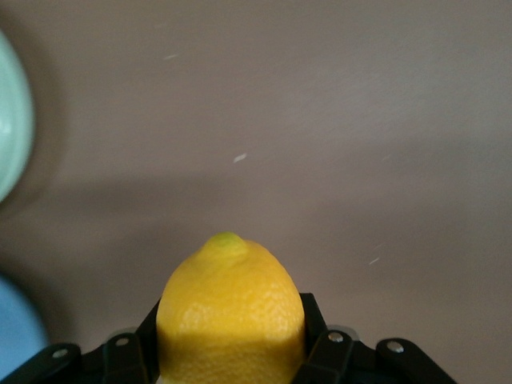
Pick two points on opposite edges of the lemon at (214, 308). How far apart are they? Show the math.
True size ≈ 5.9 cm
Edges: (158, 308), (302, 308)
Apparent size = 302 − 158 = 144 px
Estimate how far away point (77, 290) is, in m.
0.28
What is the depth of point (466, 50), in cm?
26.8
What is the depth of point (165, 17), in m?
0.25
